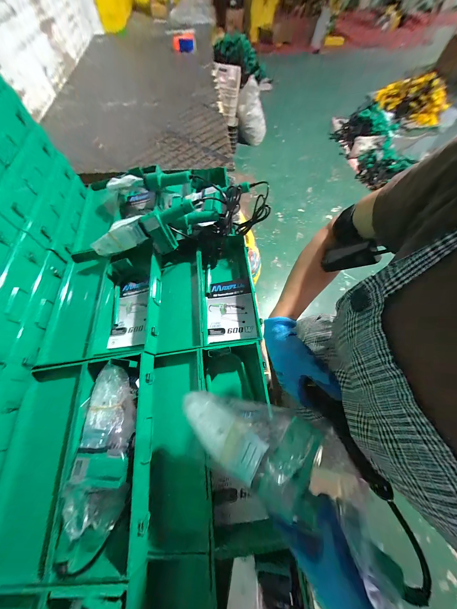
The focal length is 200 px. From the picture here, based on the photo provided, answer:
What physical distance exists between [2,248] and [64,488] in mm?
523

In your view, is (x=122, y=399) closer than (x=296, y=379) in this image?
No

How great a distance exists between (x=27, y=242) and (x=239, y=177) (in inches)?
66.74

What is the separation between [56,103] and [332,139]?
2383 mm

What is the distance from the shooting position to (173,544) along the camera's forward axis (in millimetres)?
387

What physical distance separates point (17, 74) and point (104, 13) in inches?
50.29

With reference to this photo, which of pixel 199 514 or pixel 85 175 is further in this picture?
pixel 85 175

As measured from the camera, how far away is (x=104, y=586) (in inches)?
12.47

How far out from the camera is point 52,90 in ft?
3.325

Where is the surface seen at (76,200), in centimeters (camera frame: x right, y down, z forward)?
(-53.7, -36.7, 70.2)

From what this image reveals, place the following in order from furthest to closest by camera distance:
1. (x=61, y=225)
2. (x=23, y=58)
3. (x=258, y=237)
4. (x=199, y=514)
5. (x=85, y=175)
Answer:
(x=258, y=237) > (x=23, y=58) > (x=85, y=175) > (x=61, y=225) > (x=199, y=514)

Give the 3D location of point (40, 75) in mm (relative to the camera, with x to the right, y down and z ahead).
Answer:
(-896, -1095, 950)

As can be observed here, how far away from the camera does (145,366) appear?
0.472 meters

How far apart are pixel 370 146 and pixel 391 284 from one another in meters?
2.733

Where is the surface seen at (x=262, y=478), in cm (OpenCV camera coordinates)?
(4.8, 24.3, 27.8)

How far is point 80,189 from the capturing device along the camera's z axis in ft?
2.386

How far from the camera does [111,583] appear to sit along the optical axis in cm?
32.1

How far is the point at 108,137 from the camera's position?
40.38 inches

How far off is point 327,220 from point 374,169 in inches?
32.85

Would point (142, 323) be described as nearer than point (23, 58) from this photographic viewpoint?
Yes

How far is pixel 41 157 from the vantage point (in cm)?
57.6

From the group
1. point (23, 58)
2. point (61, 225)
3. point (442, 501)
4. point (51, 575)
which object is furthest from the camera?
point (23, 58)

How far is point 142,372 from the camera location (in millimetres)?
456
